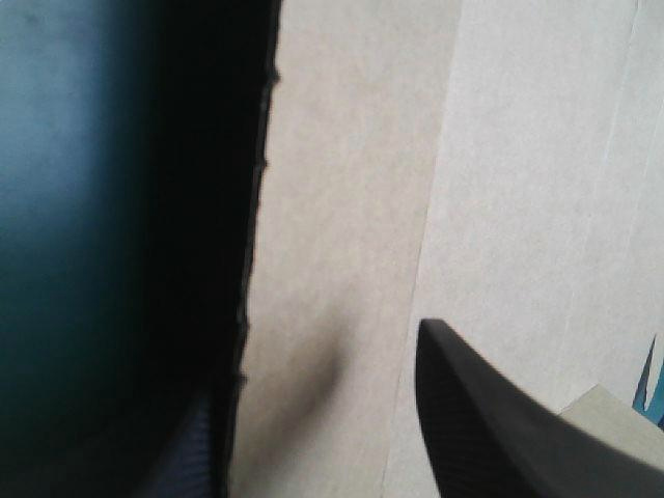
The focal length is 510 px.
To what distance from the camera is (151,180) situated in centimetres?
9.4

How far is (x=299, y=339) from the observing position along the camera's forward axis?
9.8 cm

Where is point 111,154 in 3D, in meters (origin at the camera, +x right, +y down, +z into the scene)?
(-0.037, -0.012, 0.088)

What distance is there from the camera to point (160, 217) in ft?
0.315

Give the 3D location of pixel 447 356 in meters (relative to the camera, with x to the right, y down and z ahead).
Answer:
(0.022, 0.025, 0.096)

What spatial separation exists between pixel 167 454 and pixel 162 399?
1.7 centimetres

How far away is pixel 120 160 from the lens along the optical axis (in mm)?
89

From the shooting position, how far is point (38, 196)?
0.081 meters

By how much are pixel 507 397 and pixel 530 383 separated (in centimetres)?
17.7

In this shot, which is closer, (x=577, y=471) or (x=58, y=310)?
(x=577, y=471)

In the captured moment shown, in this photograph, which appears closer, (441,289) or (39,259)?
(39,259)

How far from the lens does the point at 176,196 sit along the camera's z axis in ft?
0.319

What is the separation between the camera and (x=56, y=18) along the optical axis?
7.8 cm

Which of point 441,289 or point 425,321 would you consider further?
point 441,289

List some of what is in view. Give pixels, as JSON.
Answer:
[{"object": "board", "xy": [519, 156]}]

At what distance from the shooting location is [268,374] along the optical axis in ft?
0.305
